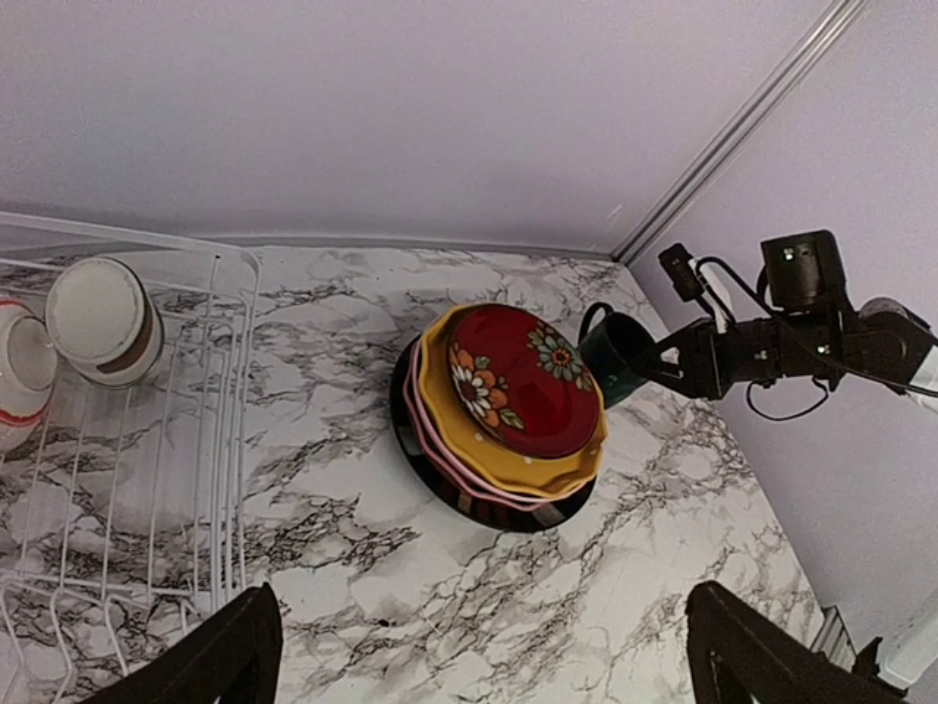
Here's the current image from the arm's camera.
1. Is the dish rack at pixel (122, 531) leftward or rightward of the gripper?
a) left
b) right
a
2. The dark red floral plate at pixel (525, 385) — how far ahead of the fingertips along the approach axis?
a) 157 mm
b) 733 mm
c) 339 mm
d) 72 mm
c
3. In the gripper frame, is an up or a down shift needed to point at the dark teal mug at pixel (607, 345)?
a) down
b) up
a
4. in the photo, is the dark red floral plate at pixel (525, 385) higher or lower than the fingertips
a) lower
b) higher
b
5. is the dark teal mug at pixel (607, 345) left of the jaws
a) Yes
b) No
b
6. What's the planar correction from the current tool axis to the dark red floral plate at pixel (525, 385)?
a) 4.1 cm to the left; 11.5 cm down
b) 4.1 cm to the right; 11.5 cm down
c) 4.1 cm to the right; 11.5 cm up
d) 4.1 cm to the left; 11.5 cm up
b
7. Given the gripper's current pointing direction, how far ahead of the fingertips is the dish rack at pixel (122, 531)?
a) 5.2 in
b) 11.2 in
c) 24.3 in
a
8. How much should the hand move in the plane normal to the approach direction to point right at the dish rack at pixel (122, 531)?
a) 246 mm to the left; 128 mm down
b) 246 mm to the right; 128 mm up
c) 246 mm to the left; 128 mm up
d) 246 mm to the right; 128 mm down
a
